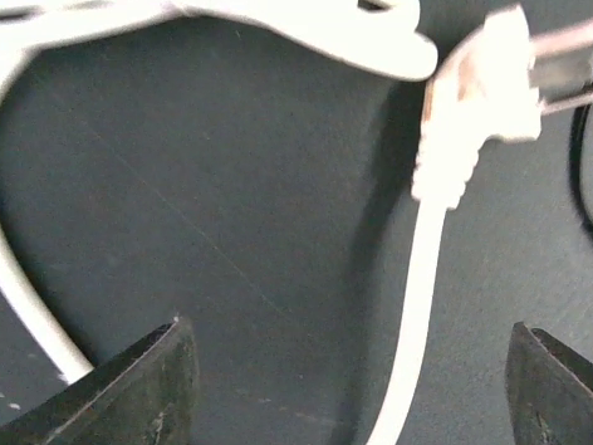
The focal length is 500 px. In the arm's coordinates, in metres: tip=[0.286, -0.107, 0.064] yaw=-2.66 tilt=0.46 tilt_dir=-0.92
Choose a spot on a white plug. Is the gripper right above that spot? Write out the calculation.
White plug: pixel (483, 93)
Going straight down, the gripper lands at: (369, 291)
Offset right in the image ~ 0.030 m
Offset up in the image ~ 0.057 m
Image right, in the arm's axes = (cos(yaw), sin(yaw)) = (cos(-2.66), sin(-2.66)) = (-0.886, -0.463)
Image up, in the arm's axes = (-sin(yaw), cos(yaw)) = (0.463, -0.886)
Move = offset right * image right + offset up * image up = 0.030 * (-0.886, -0.463) + 0.057 * (0.463, -0.886) = (0.000, -0.064) m
Goal = tip + move = (0.286, -0.107) + (0.000, -0.064) = (0.286, -0.171) m
Distance to move = sqrt(0.000**2 + (-0.064)**2) = 0.064 m
Lined up (within 0.02 m)? 0.064 >= 0.02, so no
